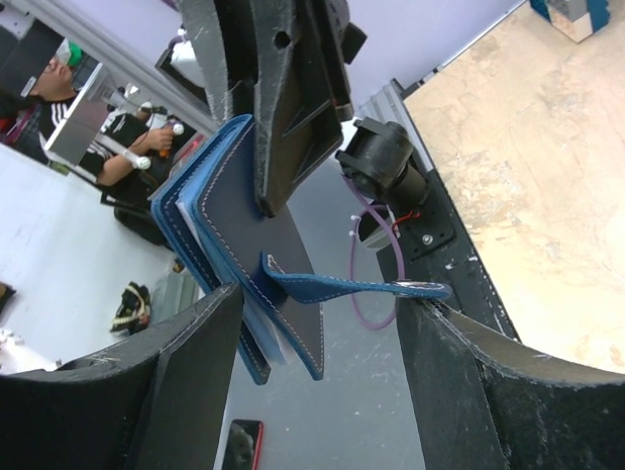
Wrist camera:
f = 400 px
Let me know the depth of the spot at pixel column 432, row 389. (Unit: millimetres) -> About 99 millimetres
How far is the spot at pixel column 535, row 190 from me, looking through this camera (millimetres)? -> About 458 millimetres
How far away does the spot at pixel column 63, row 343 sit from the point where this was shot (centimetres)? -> About 221.5 centimetres
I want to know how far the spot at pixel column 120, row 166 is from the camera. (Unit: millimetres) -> About 1692 millimetres
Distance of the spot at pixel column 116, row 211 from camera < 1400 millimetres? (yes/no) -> No
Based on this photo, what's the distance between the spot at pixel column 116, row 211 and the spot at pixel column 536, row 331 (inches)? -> About 115.6 inches
